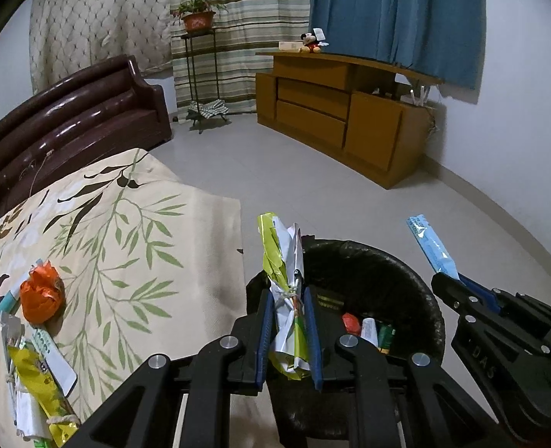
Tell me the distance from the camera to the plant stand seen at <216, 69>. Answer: 1.81 m
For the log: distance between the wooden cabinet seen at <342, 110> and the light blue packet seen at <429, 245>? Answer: 1.28 m
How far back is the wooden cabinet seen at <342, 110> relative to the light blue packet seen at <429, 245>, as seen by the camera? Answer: 1.06 m
